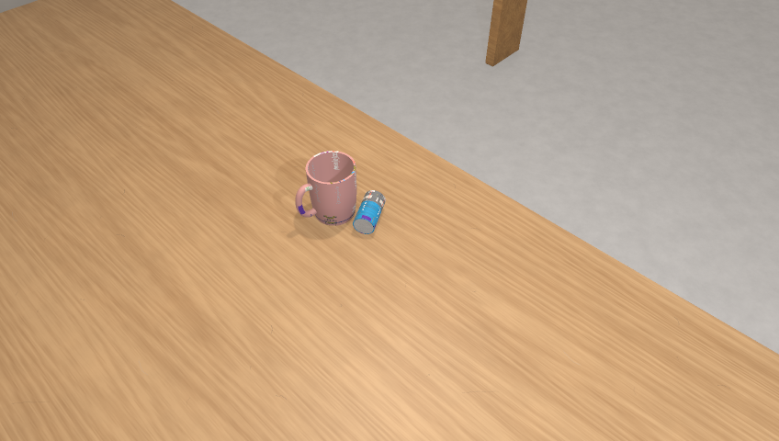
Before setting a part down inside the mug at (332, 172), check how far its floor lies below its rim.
86 millimeters

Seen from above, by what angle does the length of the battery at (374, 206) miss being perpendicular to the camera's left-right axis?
15°

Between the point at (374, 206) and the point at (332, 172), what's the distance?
85 millimeters

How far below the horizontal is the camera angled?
46°

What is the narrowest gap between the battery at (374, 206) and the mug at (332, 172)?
7 millimeters

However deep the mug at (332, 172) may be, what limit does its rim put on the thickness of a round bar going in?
65 millimeters

